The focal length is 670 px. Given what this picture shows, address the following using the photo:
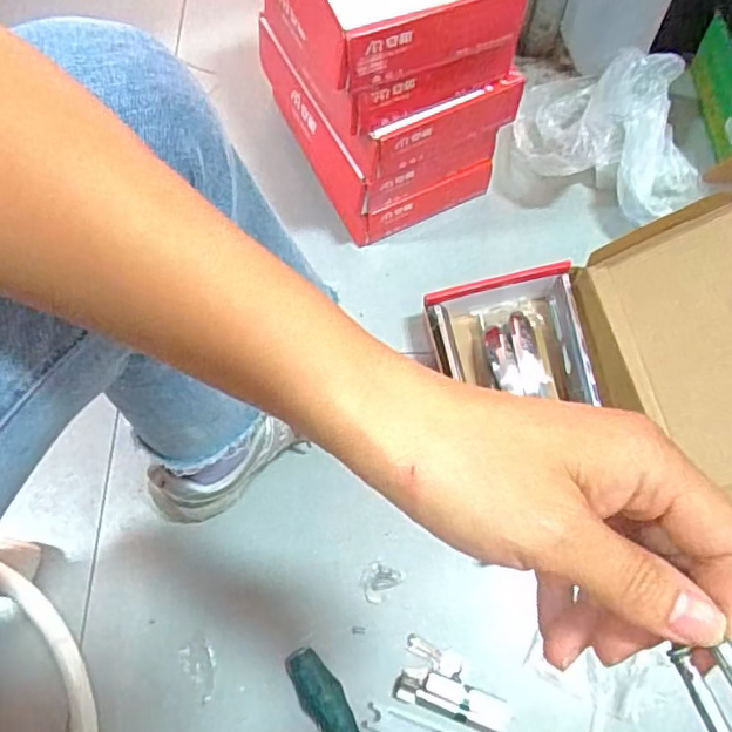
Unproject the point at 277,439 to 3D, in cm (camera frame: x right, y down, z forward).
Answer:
(-7.9, 6.5, 59.8)

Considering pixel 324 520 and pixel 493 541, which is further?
pixel 324 520

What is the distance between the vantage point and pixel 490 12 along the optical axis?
0.506 m

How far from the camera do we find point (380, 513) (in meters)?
0.626

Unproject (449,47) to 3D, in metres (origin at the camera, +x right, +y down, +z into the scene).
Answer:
(0.065, -0.247, 0.523)

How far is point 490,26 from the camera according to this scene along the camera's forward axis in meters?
0.517

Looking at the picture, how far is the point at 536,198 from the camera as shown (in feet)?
2.474

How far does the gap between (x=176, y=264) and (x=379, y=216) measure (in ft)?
1.742

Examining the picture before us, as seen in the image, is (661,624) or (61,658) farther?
(61,658)

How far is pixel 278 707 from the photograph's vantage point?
1.859 ft

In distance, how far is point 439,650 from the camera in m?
0.578

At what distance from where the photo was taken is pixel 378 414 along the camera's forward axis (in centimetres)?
18.4

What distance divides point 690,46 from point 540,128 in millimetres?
184

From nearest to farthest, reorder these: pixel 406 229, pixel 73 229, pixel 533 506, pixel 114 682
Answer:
pixel 533 506 → pixel 73 229 → pixel 114 682 → pixel 406 229

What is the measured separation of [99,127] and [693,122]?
0.738 metres

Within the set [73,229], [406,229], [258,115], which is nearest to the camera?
[73,229]

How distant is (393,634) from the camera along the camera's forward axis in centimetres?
58.6

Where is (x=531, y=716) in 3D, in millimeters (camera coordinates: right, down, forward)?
(137, 289, 555)

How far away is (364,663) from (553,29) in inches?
27.78

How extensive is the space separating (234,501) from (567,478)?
1.649 feet

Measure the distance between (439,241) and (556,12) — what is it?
11.64 inches

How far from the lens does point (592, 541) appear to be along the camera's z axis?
17.2 centimetres

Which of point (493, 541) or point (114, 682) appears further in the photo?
point (114, 682)
